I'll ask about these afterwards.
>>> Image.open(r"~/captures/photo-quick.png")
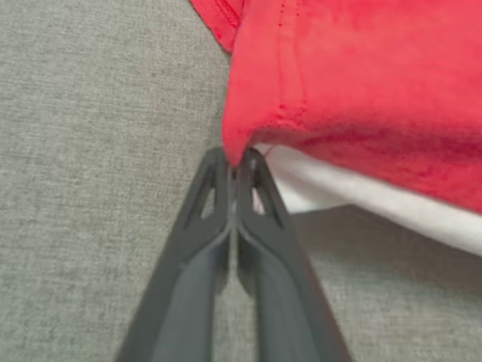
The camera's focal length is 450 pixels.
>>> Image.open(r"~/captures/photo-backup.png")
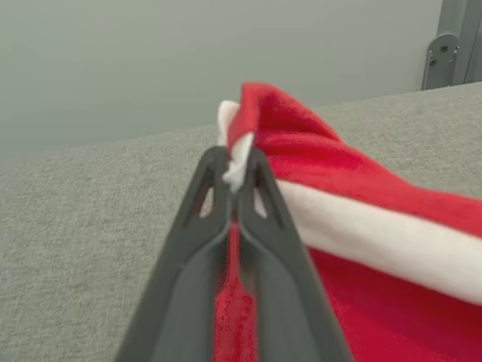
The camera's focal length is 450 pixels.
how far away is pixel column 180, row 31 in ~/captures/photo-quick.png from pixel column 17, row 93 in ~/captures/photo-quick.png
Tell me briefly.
Close to 3.0 inches.
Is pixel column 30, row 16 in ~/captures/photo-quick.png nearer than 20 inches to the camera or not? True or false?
True.
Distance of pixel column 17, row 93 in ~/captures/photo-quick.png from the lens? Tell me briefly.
6.1 inches.
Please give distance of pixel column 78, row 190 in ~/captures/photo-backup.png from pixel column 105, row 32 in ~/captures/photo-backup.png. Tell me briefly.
I get 11.8 inches.
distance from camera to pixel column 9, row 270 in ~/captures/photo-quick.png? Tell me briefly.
That's 4.7 inches.
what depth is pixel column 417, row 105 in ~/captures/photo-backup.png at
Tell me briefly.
Close to 10.4 inches.
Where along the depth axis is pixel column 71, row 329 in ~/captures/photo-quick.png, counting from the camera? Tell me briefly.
Depth: 4.5 inches.
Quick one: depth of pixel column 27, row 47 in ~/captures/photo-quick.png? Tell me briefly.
It's about 6.6 inches away.
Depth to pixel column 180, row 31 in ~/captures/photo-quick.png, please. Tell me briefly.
Around 7.7 inches.
